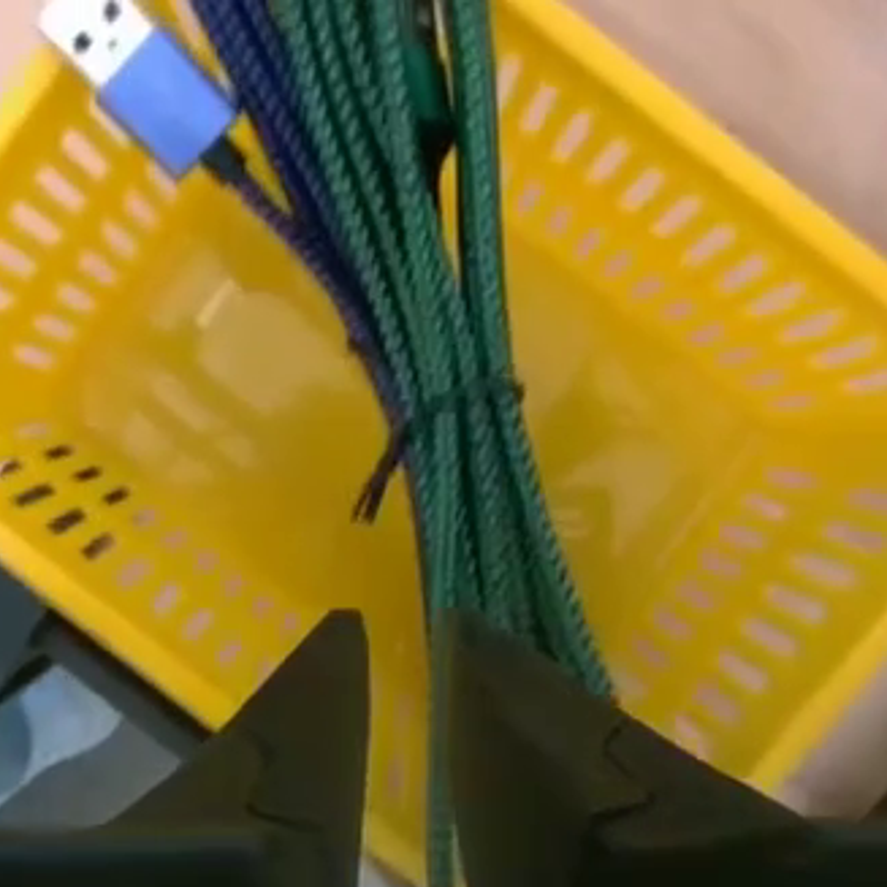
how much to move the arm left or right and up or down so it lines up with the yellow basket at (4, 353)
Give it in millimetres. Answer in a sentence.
To center the yellow basket at (4, 353) on the tool axis, the gripper moves 69mm to the left and 23mm up.

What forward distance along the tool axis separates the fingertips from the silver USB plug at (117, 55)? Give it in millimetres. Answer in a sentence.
The silver USB plug at (117, 55) lies ahead of the gripper tips, along the gripper axis, by 47mm.

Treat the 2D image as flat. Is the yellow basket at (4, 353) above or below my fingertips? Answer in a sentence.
The yellow basket at (4, 353) appears above the fingertips in the 2D image.

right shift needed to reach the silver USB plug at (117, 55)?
No.

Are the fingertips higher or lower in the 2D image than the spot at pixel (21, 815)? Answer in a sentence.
The fingertips are higher in the 2D image.

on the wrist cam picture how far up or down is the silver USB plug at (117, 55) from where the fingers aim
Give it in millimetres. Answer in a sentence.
In the gripper's frame, the silver USB plug at (117, 55) sits relative to its pointing line, up or down, at 71mm up.

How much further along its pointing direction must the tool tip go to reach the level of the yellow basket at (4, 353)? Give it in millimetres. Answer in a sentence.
The yellow basket at (4, 353) lies ahead of the gripper tips, along the gripper axis, by 64mm.

